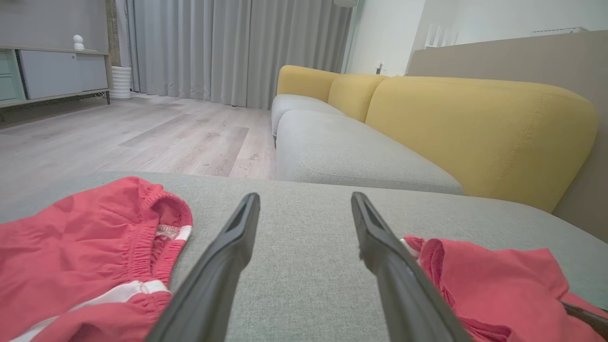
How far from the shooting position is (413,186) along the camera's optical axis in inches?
26.11

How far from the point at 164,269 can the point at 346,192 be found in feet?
1.057

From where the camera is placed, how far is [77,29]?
2.095 metres

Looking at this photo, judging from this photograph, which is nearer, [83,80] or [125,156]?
[125,156]

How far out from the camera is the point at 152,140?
1576 millimetres

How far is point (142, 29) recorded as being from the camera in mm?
2893

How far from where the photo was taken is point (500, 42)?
102.3 centimetres

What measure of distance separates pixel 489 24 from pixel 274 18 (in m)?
2.591

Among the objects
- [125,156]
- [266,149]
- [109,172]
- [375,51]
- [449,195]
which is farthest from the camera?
[375,51]

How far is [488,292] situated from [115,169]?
4.719 ft

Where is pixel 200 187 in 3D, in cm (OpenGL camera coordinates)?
(-16.4, -1.0, -36.8)

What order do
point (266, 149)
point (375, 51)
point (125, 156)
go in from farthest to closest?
1. point (375, 51)
2. point (266, 149)
3. point (125, 156)

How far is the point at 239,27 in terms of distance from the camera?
303.2 centimetres

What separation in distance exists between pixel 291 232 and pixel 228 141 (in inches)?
65.70

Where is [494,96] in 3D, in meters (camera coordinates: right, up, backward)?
(0.616, 0.275, -0.727)

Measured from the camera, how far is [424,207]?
41.5cm

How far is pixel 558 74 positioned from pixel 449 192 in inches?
25.42

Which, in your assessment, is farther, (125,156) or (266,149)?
(266,149)

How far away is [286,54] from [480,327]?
364.8 cm

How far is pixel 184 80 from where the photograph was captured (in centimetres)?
320.8

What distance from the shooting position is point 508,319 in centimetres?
18.1

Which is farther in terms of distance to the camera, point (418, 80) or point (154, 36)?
point (154, 36)

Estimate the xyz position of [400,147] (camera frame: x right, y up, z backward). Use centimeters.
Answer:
(39.5, 13.8, -95.3)
